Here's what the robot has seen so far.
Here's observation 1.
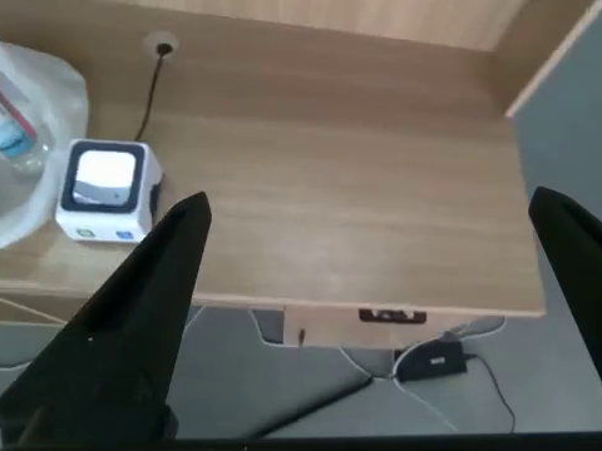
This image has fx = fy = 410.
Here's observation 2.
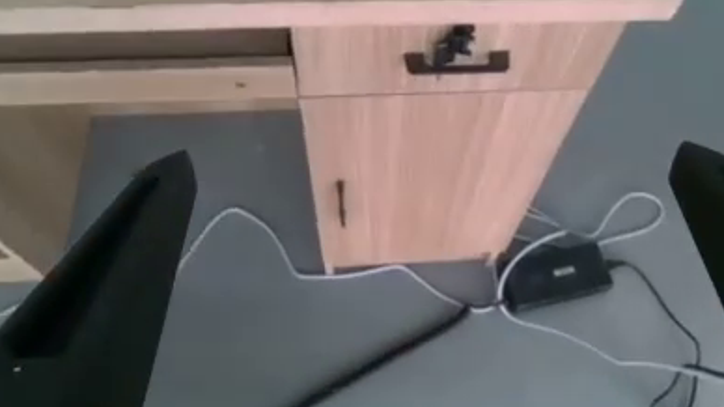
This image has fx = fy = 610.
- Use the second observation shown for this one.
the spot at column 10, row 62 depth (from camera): 61 cm
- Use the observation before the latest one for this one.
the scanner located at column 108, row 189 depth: 49 cm
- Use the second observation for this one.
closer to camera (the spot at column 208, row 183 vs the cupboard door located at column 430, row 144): The cupboard door located at column 430, row 144
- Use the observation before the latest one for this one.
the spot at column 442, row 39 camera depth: 67 cm
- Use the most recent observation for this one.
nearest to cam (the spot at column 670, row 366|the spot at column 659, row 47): The spot at column 670, row 366
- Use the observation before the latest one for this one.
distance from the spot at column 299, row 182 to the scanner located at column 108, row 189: 24 cm
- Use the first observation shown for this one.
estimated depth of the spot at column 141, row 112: 60 cm
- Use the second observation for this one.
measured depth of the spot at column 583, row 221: 125 cm
